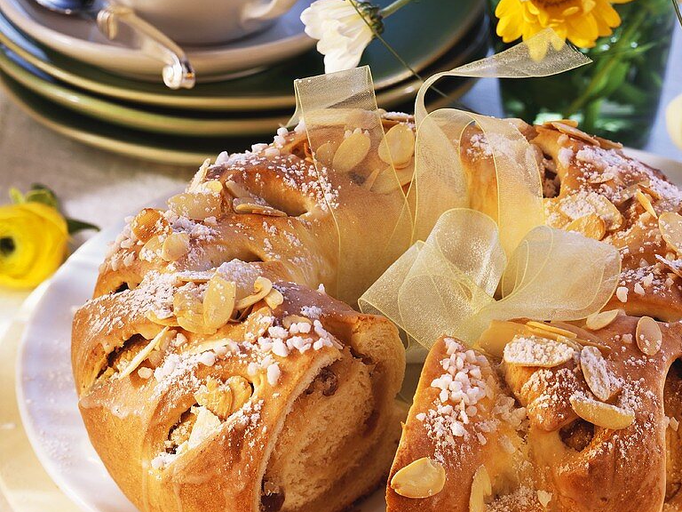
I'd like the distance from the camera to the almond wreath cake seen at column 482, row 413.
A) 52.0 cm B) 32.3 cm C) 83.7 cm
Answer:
A) 52.0 cm
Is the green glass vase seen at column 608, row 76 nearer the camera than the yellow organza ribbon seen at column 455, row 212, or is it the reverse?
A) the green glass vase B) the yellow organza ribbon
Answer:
B) the yellow organza ribbon
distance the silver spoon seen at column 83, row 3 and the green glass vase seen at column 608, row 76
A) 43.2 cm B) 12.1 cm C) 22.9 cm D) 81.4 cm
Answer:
C) 22.9 cm
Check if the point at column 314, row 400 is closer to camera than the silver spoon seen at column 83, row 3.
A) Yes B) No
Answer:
A) Yes
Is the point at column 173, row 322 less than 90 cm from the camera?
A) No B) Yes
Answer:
B) Yes
